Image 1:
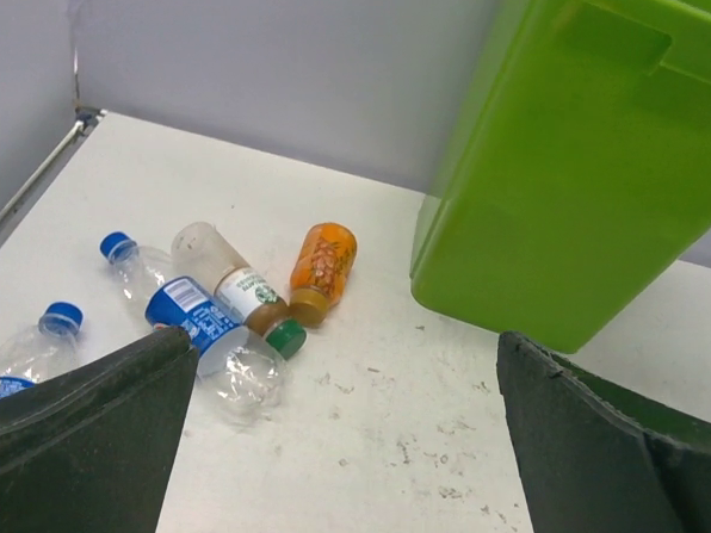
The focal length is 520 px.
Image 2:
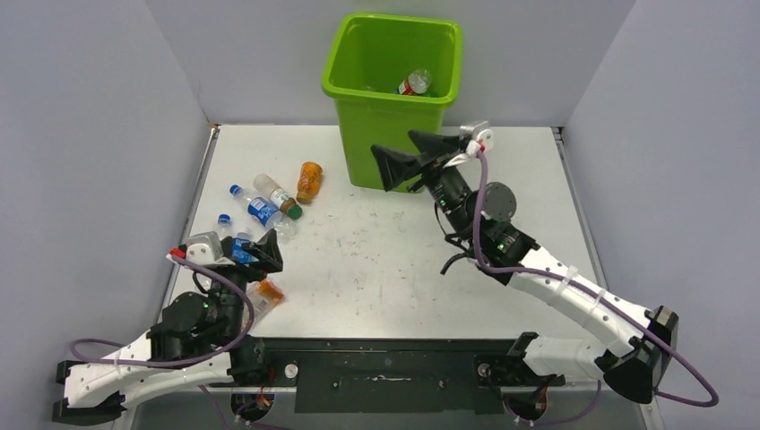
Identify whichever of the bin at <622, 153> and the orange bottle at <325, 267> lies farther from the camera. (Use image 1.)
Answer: The orange bottle
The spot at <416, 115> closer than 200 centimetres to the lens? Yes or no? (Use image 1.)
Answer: Yes
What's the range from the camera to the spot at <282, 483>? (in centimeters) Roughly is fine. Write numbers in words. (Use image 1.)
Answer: Forty-two centimetres
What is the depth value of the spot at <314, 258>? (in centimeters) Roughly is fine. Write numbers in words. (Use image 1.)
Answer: Fifty-five centimetres
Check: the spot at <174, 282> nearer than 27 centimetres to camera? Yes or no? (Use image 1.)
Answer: No
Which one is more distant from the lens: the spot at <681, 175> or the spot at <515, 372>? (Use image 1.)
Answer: The spot at <681, 175>
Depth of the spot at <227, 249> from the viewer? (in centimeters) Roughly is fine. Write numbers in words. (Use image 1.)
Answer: Fifty-four centimetres
